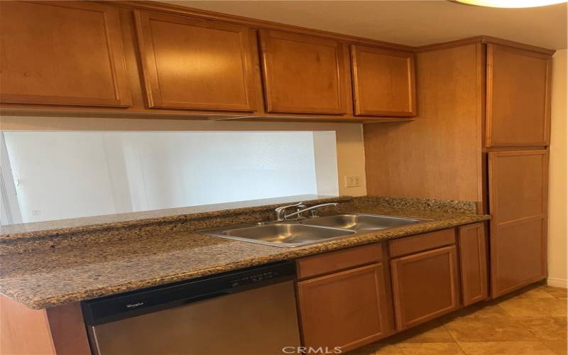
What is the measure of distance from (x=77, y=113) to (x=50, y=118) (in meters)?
0.22

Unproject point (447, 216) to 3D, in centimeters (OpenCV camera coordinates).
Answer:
(116, 27, 224)

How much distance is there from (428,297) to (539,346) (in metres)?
0.68

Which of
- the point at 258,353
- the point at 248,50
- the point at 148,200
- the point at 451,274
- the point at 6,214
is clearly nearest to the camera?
the point at 258,353

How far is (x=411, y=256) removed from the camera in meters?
1.96

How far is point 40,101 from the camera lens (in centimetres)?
135

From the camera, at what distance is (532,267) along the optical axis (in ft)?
8.49

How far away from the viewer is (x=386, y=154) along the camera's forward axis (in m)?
2.69

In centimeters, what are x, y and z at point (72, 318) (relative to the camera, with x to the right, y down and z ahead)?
(-78, 52, 116)

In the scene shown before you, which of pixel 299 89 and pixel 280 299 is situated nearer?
pixel 280 299

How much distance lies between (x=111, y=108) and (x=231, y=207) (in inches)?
40.8

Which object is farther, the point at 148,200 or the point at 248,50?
the point at 148,200

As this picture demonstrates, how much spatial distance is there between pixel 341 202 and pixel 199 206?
113 cm

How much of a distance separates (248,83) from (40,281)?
1.34 meters

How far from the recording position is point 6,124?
5.10ft

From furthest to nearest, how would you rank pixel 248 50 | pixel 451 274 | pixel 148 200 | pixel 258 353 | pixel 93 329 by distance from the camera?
1. pixel 148 200
2. pixel 451 274
3. pixel 248 50
4. pixel 258 353
5. pixel 93 329

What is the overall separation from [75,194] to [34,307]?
15.7 ft

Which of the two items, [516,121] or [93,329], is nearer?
[93,329]

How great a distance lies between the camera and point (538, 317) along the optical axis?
2.25 m

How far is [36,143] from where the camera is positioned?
15.8ft

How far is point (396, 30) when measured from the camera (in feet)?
6.75

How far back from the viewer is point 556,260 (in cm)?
270

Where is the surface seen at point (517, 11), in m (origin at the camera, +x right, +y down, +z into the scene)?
(1.34, -0.96, 1.82)
